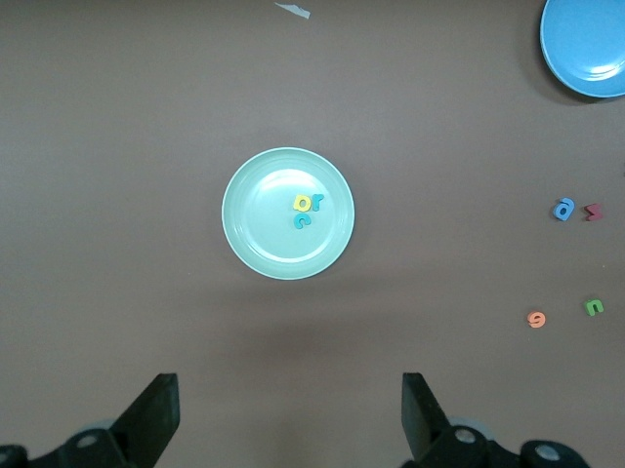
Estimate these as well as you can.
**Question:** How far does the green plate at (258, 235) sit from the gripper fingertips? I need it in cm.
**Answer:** About 43.6 cm

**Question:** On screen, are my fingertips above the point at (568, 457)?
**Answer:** Yes

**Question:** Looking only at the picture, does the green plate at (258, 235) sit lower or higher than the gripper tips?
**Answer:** Higher

